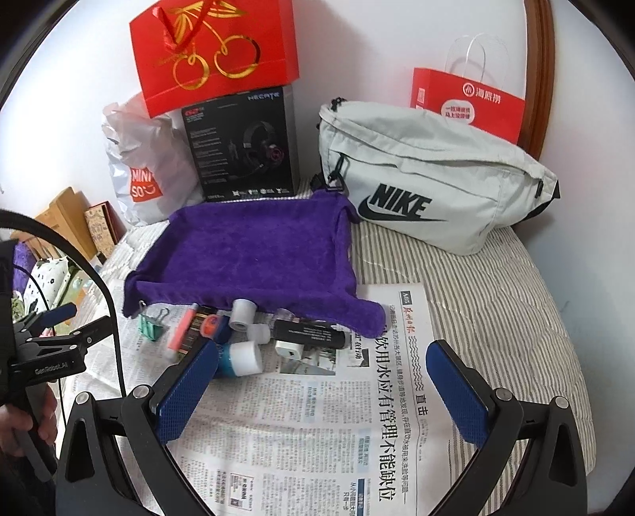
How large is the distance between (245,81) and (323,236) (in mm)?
305

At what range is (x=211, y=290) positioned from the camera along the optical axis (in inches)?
11.01

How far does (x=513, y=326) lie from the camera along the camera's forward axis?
25.7 centimetres

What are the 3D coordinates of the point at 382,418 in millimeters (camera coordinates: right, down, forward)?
(57, 140, 196)

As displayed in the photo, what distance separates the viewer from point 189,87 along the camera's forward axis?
0.299m

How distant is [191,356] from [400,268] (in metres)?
0.307

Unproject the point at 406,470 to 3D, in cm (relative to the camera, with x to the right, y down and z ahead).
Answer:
(7.8, 18.8, 16.1)

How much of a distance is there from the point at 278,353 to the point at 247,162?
37.0 cm

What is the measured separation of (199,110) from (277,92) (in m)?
0.154

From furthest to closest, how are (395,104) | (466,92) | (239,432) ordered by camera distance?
(395,104), (466,92), (239,432)

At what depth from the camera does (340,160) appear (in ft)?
1.156

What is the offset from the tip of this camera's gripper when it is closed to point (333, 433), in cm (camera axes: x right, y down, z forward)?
(0.8, 11.3, 5.9)

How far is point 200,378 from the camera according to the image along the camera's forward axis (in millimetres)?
85

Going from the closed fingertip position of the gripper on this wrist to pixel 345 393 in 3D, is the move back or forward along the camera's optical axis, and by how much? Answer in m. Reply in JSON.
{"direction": "forward", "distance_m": 0.095}

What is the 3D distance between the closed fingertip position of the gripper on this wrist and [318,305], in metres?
0.143

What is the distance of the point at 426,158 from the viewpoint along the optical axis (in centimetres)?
31.0

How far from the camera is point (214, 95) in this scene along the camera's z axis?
31.9 centimetres

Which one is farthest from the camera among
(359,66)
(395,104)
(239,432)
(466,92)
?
(395,104)

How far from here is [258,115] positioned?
362 mm

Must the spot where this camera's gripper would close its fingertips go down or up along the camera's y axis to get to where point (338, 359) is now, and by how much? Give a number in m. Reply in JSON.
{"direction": "down", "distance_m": 0.060}

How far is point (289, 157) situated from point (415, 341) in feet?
1.257

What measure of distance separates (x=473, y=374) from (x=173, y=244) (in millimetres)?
468

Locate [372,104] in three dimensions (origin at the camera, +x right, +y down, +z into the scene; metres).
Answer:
(0.080, -0.269, 0.322)

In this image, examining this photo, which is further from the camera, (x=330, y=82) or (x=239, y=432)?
(x=330, y=82)

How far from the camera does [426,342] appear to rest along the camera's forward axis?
0.253 meters

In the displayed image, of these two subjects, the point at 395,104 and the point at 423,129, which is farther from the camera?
the point at 395,104
